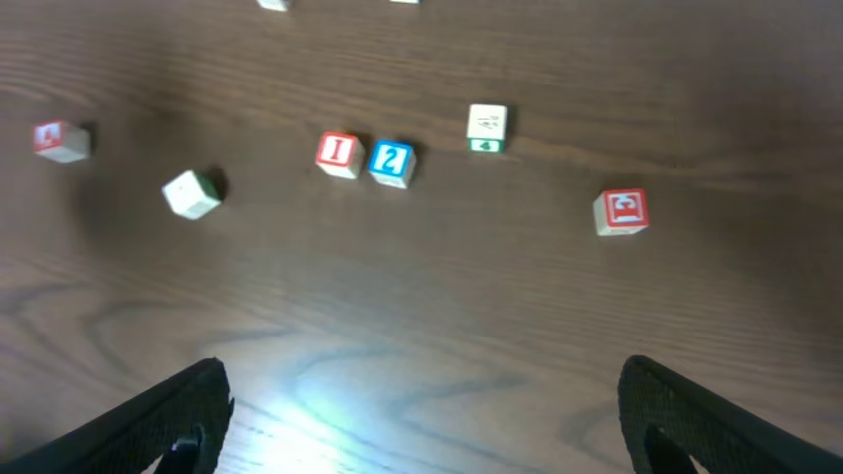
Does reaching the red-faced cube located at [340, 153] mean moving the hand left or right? Left
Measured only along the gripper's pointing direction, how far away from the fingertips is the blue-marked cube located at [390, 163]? 0.278 m
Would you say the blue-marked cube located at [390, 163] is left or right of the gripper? Left
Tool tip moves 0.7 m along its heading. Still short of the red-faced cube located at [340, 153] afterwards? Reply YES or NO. NO
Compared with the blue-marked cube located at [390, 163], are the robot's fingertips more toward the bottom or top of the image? Bottom
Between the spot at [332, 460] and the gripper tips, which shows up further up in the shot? The gripper tips
